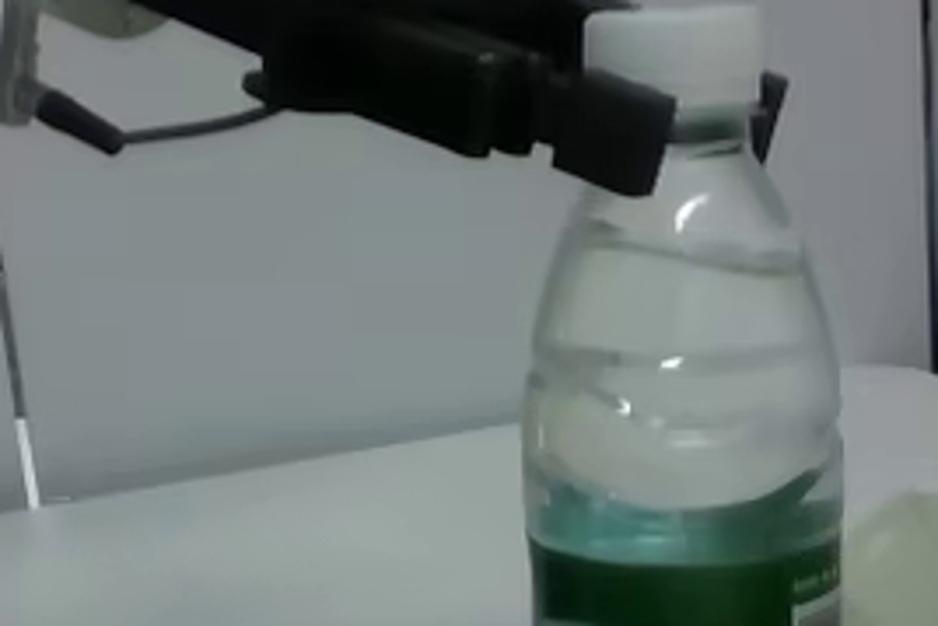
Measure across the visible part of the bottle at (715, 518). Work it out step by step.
Real span ≈ 5.9 cm
Edge pixels: (530, 520), (838, 517)
Span in the image = √((838 − 530)² + (520 − 517)²) = 308 px
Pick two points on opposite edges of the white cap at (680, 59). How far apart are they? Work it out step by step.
Real span ≈ 3.2 cm
Edge pixels: (586, 59), (761, 59)
Span in the image = 761 − 586 = 175 px
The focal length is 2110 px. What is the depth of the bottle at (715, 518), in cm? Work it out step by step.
Distance from the camera = focal length × real span / span in the image = 2110 × 5.9 / 308 = 40.4 cm
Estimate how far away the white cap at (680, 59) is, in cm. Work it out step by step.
Distance from the camera = focal length × real span / span in the image = 2110 × 3.2 / 175 = 38.6 cm
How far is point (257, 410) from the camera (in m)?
0.89
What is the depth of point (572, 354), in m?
0.40
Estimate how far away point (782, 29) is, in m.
0.89
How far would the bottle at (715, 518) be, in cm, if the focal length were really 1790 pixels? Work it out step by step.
Distance from the camera = focal length × real span / span in the image = 1790 × 5.9 / 308 = 34.3 cm
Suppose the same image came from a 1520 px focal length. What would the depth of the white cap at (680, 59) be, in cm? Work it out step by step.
Distance from the camera = focal length × real span / span in the image = 1520 × 3.2 / 175 = 27.8 cm
